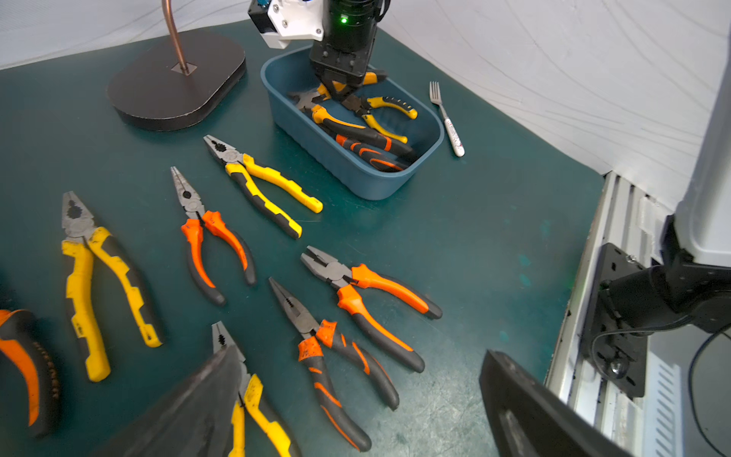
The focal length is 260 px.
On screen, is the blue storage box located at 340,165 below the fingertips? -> No.
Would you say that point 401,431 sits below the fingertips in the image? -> Yes.
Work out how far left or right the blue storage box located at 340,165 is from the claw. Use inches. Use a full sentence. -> Seen from the wrist camera, the blue storage box located at 340,165 is offset from the fingertips by 1.0 in to the left.
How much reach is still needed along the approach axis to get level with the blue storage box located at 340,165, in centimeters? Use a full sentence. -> Along where the gripper points, the separation between its tips and the blue storage box located at 340,165 is 25.2 cm.
